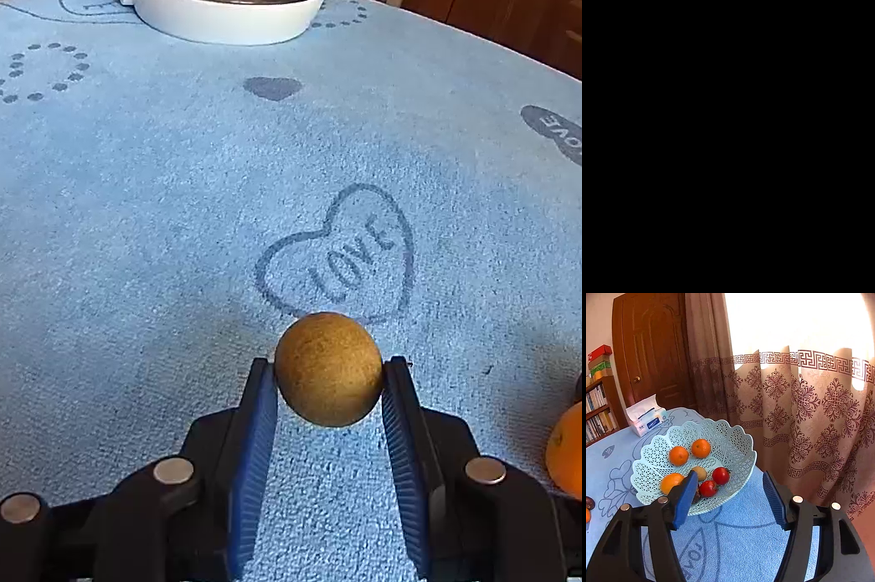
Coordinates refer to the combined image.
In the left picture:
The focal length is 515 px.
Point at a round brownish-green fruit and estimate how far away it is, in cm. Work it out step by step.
Pixel: (328, 368)
Edge pixels: (328, 312), (328, 427)
Apparent size = 427 - 312 = 115 px
Actual size ≈ 2.7 cm
Distance from the camera = focal length · actual size / apparent size = 515 · 2.7 / 115 = 12.1 cm
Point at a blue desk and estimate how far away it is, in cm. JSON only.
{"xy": [42, 234], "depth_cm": 16.7}
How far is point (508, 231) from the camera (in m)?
0.24
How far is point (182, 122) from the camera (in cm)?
23.4
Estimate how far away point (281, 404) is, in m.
0.15
